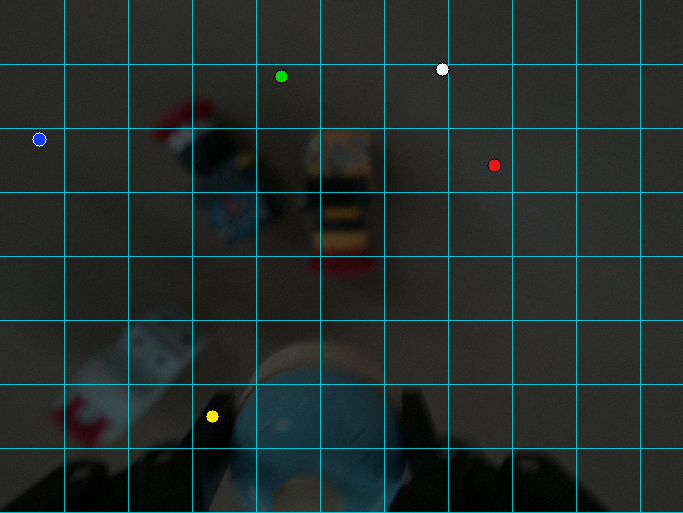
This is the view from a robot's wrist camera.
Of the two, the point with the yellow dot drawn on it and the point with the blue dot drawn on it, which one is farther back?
the point with the blue dot drawn on it
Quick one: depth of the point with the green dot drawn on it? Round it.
0.23 meters
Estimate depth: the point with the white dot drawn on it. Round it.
0.22 meters
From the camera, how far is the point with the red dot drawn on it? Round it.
0.23 meters
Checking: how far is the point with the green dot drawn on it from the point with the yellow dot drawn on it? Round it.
0.18 meters
